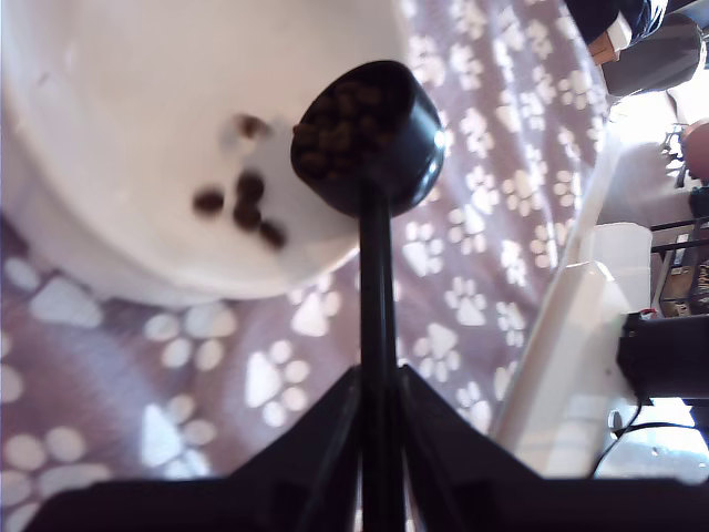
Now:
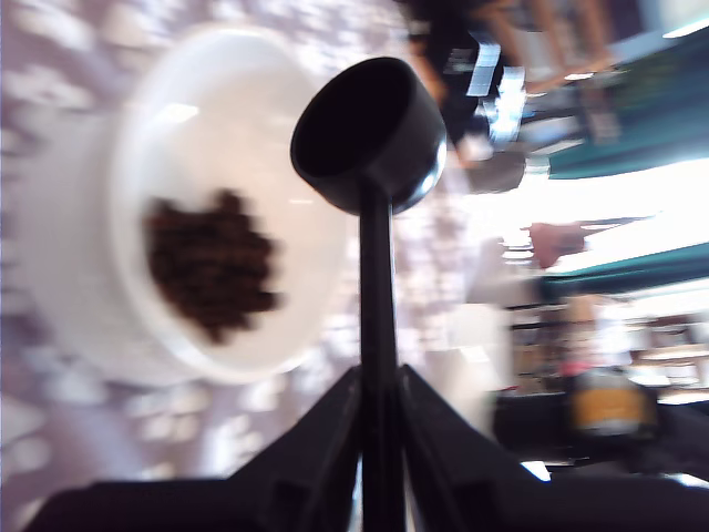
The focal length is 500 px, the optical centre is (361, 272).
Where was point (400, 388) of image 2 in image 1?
on the gripper
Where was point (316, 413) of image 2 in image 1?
on the gripper
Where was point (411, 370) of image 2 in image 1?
on the gripper
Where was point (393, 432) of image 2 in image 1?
on the gripper
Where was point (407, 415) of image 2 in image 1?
on the gripper
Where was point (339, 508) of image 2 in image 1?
on the gripper
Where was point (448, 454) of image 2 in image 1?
on the gripper
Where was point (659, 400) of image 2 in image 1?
out of view
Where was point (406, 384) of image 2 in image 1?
on the gripper
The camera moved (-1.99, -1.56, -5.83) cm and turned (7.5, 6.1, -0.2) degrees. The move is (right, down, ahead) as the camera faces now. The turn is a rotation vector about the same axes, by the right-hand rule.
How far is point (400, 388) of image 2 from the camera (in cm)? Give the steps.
In image 1: it moves with the camera, so can't triangulate
Estimated depth ≈ 11.6 cm
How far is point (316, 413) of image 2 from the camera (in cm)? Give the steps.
In image 1: it moves with the camera, so can't triangulate
Estimated depth ≈ 10.2 cm
